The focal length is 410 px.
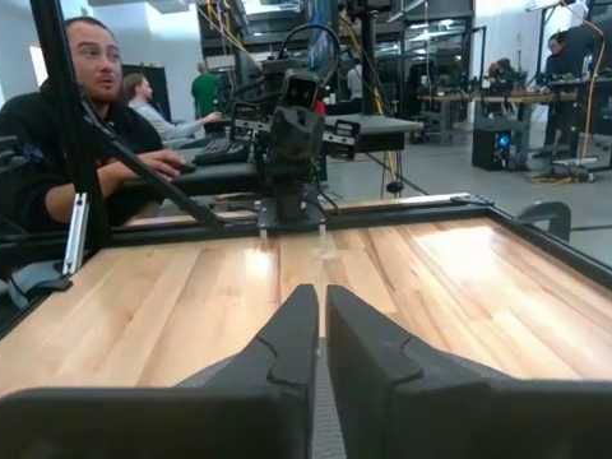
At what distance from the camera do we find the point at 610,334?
417 mm

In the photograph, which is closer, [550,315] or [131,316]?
[550,315]

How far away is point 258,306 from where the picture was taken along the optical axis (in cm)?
50.9

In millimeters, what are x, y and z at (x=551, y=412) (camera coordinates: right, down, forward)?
(21, 16, 36)

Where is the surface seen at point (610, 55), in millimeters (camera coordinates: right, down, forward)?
(3167, -1816, 4463)

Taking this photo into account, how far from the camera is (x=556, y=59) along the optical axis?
15.411 feet

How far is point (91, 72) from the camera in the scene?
102.8 centimetres

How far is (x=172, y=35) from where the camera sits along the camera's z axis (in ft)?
15.217

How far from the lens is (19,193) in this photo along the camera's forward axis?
2.729 feet

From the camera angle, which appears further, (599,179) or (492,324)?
(599,179)

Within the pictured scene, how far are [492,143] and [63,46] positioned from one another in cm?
498.4

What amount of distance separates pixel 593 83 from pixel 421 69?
6.081 ft

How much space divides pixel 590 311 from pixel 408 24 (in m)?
5.524

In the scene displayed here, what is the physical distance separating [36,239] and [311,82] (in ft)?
1.992

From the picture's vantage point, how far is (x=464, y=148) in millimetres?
5816

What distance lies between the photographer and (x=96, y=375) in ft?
1.286

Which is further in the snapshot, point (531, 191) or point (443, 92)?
point (443, 92)

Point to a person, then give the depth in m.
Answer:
[137,131], 1.196 m
